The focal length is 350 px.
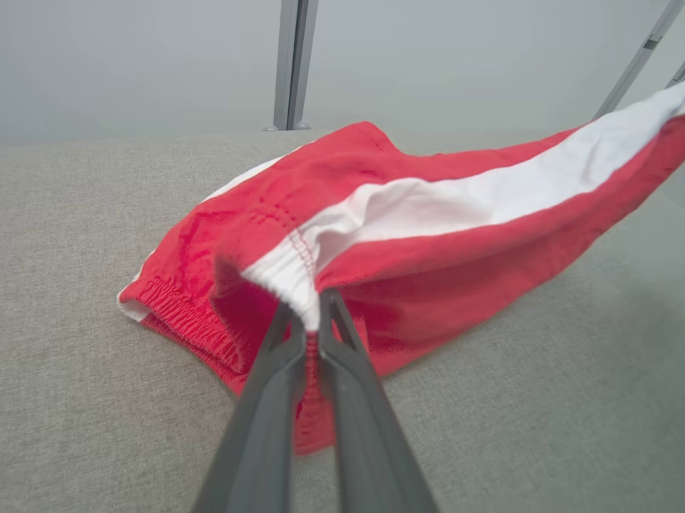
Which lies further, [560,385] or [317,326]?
[560,385]

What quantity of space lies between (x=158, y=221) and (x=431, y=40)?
28.53 inches

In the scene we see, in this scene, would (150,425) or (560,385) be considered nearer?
(150,425)

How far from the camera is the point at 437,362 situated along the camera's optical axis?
0.701 ft

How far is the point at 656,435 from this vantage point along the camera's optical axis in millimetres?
216

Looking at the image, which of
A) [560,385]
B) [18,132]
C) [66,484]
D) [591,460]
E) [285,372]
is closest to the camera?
[285,372]

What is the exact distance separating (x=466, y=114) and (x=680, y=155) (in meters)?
0.783

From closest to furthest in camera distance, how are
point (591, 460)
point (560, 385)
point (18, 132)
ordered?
point (591, 460)
point (560, 385)
point (18, 132)

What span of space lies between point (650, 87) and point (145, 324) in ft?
4.481

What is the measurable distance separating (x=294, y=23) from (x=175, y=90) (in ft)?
0.775

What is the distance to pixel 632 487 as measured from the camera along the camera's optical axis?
0.189 meters

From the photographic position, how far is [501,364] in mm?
223

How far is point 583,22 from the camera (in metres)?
0.870

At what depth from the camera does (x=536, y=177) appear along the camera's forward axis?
168mm

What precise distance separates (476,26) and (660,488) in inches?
33.49

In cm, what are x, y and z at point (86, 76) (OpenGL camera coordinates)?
(-39.6, 28.1, -51.6)

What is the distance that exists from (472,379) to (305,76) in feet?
2.147

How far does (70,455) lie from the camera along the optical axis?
0.138 meters

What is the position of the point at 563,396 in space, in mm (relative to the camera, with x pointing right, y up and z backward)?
(138, -87, -219)

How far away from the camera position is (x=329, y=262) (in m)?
0.109

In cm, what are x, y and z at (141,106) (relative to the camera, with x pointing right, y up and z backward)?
(-34.2, 25.7, -57.9)

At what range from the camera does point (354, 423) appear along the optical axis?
0.063 meters
